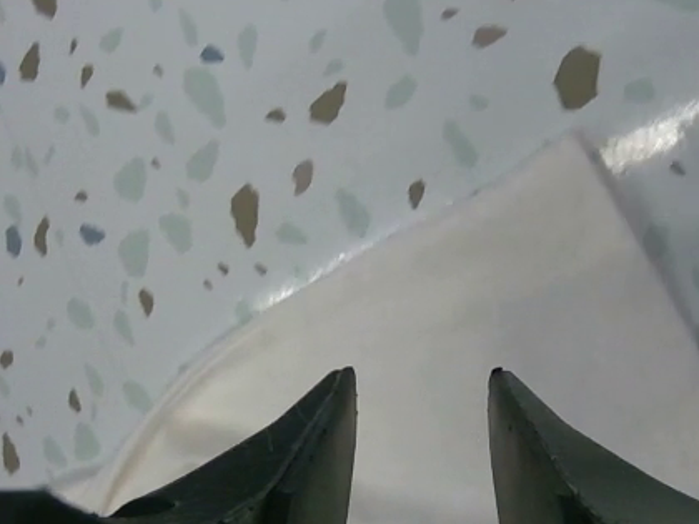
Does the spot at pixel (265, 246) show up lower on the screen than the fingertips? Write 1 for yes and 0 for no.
0.
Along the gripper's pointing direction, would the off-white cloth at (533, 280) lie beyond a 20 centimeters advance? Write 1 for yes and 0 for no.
0
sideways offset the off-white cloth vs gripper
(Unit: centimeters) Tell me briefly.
From here, 3.8 centimeters to the right.
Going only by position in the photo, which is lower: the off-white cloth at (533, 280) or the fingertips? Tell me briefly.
In the photo, the fingertips appear lower than the off-white cloth at (533, 280).
